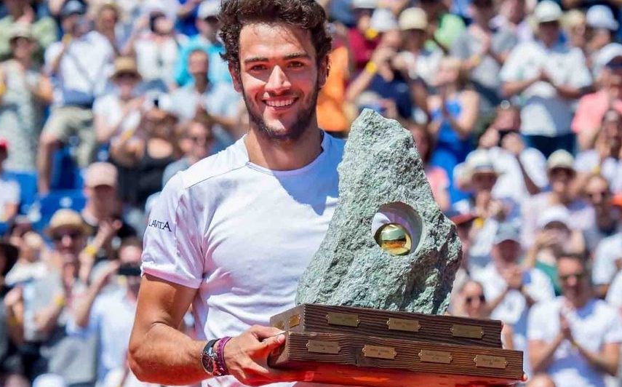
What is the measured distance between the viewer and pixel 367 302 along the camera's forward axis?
399 cm

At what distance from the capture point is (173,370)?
13.9ft

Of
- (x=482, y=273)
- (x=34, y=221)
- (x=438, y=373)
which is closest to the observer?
(x=438, y=373)

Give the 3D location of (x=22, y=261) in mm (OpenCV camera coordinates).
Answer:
(-2278, 538, 10772)

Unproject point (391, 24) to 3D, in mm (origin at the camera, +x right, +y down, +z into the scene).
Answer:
(768, -1609, 12960)

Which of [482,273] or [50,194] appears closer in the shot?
[482,273]

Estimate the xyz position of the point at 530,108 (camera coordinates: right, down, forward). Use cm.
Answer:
(198, -76, 1230)

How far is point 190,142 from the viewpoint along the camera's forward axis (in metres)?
11.5

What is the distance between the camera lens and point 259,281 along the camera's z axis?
169 inches

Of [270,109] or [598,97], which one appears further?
[598,97]

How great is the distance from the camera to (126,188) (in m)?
11.5

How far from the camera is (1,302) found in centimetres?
946

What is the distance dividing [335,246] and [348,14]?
9780 millimetres

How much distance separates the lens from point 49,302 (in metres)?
9.79

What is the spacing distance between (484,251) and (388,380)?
6385 millimetres

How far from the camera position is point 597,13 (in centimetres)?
1335

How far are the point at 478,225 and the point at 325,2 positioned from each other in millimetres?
3601

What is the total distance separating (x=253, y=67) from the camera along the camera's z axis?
4308 mm

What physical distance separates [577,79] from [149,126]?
12.9ft

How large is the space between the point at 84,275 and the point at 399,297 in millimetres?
6305

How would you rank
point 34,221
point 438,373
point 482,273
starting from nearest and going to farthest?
point 438,373 → point 482,273 → point 34,221

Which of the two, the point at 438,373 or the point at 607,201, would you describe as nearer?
the point at 438,373

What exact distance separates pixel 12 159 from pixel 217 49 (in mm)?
2223
